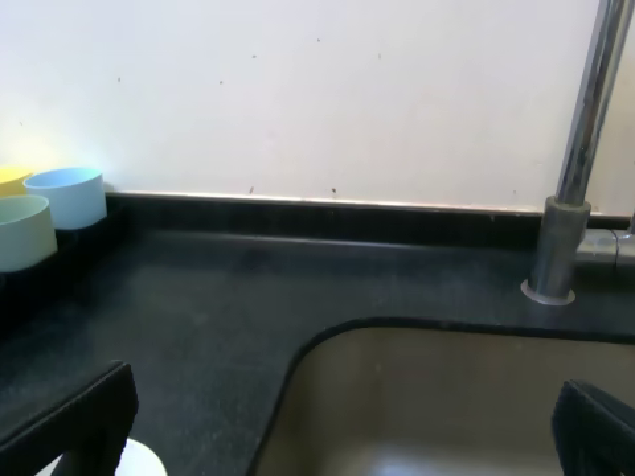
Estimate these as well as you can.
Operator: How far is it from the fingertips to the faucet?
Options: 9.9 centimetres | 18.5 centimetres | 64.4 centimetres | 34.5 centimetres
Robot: 34.5 centimetres
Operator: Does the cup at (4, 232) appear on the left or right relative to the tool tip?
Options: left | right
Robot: left
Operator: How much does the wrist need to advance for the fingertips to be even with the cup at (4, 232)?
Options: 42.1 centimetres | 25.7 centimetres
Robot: 25.7 centimetres
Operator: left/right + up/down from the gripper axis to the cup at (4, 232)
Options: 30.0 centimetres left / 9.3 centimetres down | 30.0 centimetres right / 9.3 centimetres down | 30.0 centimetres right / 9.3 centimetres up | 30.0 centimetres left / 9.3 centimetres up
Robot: 30.0 centimetres left / 9.3 centimetres down
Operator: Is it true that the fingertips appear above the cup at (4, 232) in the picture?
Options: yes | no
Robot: no
